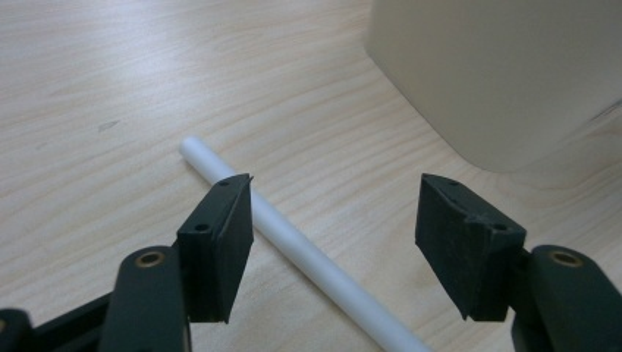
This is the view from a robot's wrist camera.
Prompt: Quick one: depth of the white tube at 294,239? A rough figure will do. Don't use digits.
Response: fourteen centimetres

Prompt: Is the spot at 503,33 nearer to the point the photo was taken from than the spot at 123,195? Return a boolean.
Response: true

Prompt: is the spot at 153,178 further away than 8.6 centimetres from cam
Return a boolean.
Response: true

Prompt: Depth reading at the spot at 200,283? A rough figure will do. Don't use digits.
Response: seven centimetres

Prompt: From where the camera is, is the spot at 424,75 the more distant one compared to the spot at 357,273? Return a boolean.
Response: true

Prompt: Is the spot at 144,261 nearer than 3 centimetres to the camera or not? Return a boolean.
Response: false

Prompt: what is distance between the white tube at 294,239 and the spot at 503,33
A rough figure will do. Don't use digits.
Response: thirteen centimetres

